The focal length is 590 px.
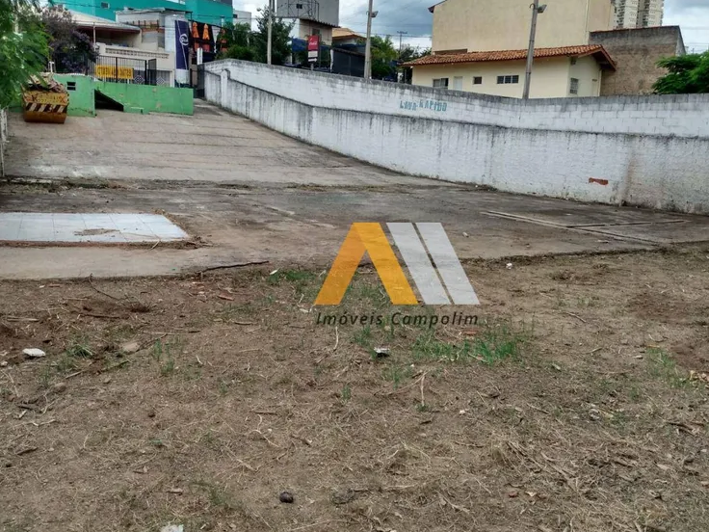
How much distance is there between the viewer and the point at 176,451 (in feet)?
9.05

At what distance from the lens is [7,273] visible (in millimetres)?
5056

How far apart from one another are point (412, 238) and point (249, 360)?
166 inches

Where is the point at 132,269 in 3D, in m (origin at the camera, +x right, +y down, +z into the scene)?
(-2.00, 0.03, 5.43)

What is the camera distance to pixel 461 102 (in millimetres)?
15768

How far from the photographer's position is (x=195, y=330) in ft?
13.6

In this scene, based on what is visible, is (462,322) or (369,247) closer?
(462,322)

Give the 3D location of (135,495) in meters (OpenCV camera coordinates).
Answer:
(-0.88, 0.92, 2.44)

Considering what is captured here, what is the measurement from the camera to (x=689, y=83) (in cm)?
1446

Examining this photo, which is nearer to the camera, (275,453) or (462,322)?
(275,453)

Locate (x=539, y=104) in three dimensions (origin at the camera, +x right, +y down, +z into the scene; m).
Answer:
(4.40, -3.83, 13.87)

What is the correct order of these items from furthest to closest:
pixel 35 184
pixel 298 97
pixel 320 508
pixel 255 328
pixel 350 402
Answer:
pixel 298 97 > pixel 35 184 > pixel 255 328 > pixel 350 402 > pixel 320 508

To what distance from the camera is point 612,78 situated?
1021 inches

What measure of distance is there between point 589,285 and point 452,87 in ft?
79.4

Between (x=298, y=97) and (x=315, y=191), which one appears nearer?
(x=315, y=191)

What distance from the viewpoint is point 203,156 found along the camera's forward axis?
51.2 feet

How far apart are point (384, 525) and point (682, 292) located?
4414 millimetres

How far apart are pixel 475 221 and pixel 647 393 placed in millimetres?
5958

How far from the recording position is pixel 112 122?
60.3ft

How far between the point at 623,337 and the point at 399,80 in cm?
3534

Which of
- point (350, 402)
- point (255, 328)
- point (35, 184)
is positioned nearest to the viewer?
point (350, 402)

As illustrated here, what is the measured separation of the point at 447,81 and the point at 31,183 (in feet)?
71.8

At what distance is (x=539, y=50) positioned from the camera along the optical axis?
24.6 metres
